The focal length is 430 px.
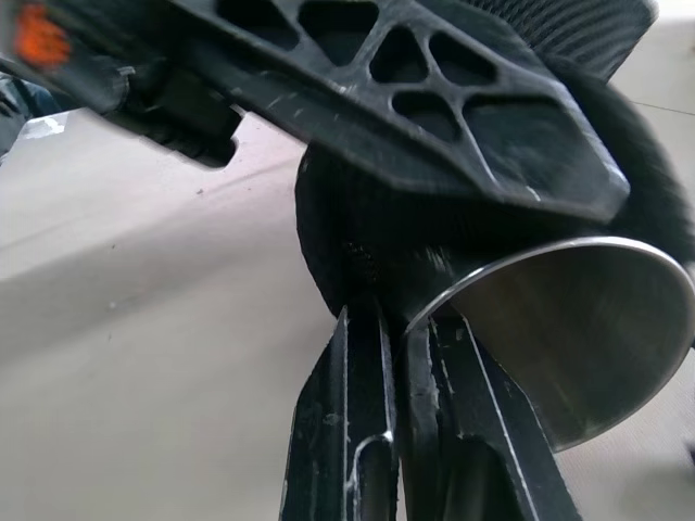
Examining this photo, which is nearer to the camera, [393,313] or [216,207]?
[393,313]

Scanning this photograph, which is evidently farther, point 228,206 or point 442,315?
point 228,206

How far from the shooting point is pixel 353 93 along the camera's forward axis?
6.3 cm

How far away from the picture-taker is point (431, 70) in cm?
6.5

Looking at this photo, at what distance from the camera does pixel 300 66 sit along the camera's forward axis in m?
0.06

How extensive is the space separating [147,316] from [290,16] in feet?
0.43

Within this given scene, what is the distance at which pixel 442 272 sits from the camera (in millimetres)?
70

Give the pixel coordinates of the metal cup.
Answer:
(576,337)

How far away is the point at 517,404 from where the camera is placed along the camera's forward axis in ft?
0.20

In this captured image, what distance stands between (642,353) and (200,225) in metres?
0.18

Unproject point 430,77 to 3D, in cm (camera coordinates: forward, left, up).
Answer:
(6.3, -1.3, 2.7)

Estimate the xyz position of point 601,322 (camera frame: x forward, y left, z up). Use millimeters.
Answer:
(89, -54, -13)

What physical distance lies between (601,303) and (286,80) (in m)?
0.07

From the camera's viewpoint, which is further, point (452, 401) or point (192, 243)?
point (192, 243)

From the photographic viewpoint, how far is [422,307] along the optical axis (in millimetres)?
71

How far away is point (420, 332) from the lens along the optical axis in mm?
72

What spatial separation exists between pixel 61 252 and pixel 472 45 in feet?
0.73

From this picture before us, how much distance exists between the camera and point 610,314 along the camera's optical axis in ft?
0.28
